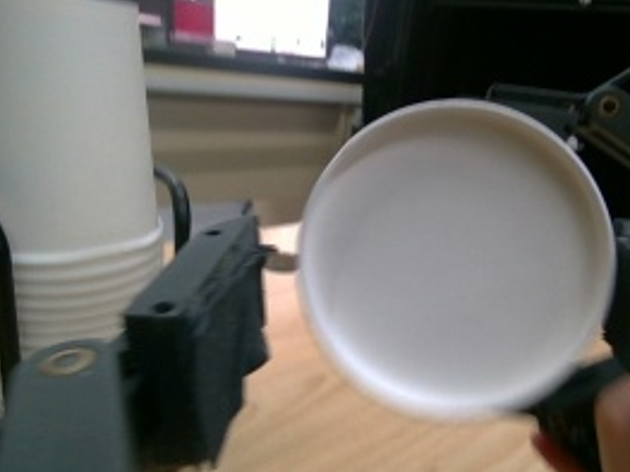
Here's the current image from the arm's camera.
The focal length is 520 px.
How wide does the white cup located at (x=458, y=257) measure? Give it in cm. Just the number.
5.3
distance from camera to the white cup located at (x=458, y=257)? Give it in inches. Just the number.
3.6
